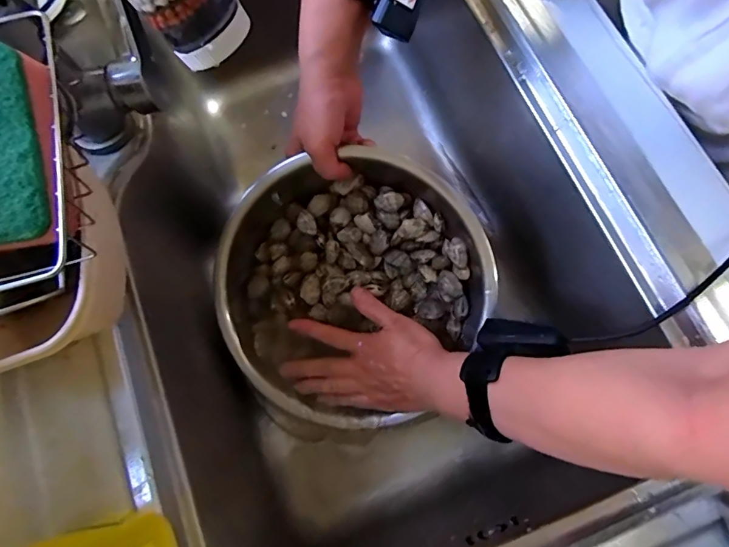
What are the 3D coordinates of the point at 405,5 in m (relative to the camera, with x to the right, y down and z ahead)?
(0.033, -0.215, 0.363)

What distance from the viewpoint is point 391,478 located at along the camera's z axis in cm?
49.4

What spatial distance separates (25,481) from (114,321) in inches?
4.79

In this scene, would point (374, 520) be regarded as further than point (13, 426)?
Yes

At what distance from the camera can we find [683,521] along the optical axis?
0.30 metres

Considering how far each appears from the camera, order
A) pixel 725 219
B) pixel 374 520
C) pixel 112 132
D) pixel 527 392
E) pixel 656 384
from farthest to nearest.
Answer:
pixel 374 520 → pixel 112 132 → pixel 725 219 → pixel 527 392 → pixel 656 384

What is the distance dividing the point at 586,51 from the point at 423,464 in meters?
0.45

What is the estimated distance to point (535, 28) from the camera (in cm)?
43.5

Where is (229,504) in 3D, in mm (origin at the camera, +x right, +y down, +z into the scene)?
(-141, 241, 474)

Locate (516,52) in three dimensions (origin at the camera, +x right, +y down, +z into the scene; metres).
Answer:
(0.140, -0.203, 0.418)

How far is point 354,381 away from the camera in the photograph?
0.47 meters

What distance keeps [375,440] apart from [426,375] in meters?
0.16

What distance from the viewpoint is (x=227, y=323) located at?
1.572 ft

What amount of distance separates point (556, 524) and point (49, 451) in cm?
37.0

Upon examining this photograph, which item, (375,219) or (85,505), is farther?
(375,219)

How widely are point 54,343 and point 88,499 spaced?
0.408 feet

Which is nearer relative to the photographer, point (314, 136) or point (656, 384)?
point (656, 384)

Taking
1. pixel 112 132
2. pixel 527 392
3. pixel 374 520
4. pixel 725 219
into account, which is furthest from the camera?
pixel 374 520

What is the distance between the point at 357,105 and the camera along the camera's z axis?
0.44 meters

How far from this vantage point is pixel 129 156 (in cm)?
41.3

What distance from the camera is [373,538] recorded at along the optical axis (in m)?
0.42

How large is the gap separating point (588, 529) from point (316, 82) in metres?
0.40

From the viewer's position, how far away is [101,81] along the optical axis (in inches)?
14.15
